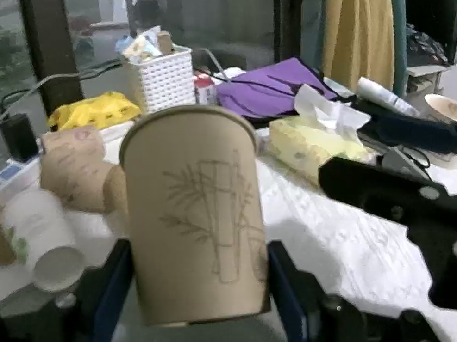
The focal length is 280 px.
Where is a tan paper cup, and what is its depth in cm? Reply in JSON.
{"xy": [194, 214], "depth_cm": 9.6}
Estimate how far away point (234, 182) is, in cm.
10.5
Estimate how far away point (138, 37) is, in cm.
41.2
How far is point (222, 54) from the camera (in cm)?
84.7
